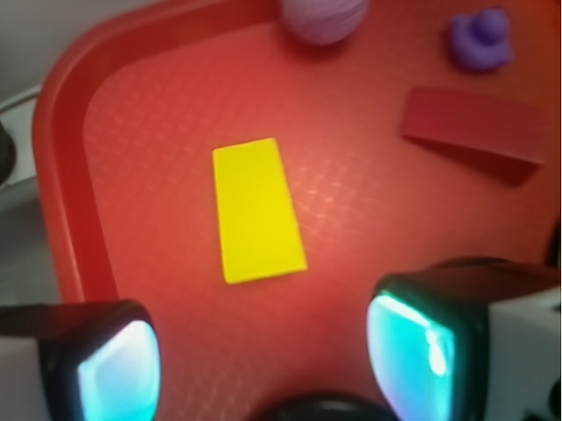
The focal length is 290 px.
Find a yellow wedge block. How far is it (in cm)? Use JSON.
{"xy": [255, 210], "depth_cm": 11.5}
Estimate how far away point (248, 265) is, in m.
0.105
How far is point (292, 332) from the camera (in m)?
0.124
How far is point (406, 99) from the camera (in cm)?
13.9
